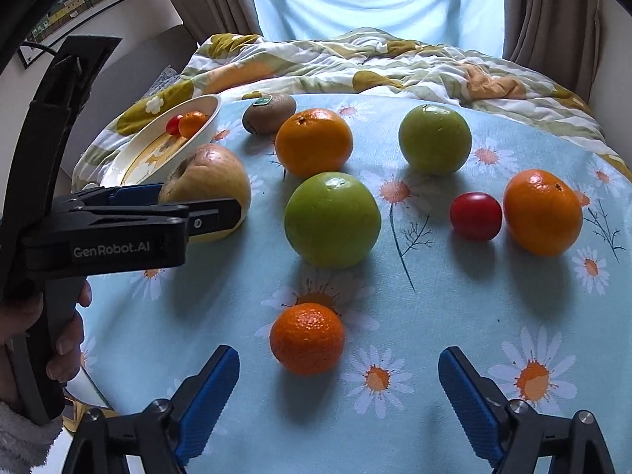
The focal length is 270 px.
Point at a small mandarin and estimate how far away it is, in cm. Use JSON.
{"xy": [307, 338], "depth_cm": 11.5}
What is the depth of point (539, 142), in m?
0.194
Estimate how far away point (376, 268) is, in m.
0.161
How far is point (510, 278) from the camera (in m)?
0.142
